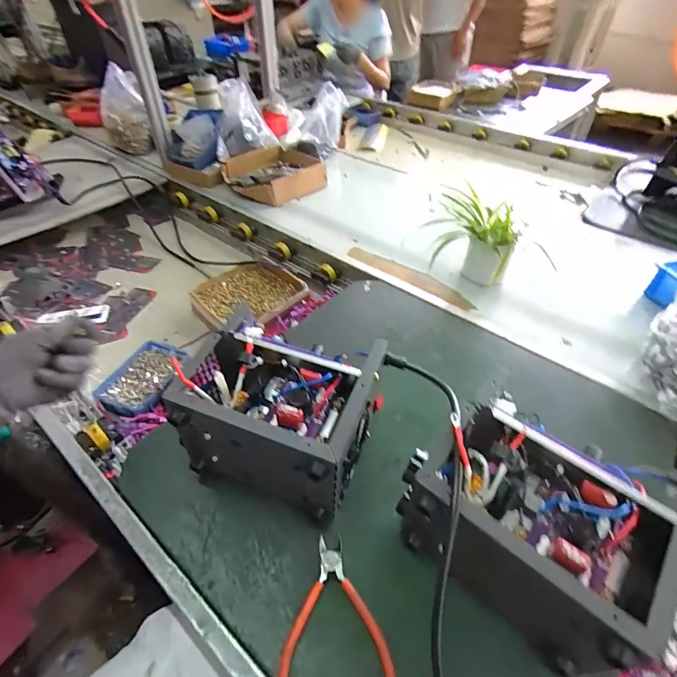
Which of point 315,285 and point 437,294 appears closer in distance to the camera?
point 437,294

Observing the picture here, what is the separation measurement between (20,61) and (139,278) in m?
1.960

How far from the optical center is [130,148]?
1.389m

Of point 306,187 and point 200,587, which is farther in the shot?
point 306,187

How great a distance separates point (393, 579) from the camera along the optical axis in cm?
44.2

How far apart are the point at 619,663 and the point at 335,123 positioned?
1.456m

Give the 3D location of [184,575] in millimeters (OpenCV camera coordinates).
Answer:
(-174, 269, 446)

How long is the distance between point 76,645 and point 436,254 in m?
1.258

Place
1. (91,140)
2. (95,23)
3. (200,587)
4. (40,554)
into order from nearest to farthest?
(200,587) < (40,554) < (95,23) < (91,140)

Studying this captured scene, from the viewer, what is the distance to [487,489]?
389 millimetres

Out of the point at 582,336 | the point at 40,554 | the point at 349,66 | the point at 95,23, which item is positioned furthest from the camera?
the point at 349,66

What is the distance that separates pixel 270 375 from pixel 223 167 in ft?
3.245

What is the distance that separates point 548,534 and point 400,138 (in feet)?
5.667

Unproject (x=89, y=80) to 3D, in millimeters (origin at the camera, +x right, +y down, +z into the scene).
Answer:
(-1096, -1136, 1725)

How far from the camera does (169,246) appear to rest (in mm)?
1181

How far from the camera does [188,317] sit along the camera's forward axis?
91.9 cm

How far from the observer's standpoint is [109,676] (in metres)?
0.456

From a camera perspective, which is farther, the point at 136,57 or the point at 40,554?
the point at 136,57

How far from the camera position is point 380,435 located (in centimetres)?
57.3

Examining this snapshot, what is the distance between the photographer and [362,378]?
455 mm

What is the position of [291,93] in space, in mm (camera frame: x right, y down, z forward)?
(-228, -1192, 1909)

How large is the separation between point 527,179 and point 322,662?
5.053 feet

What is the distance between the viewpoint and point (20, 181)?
1082 mm
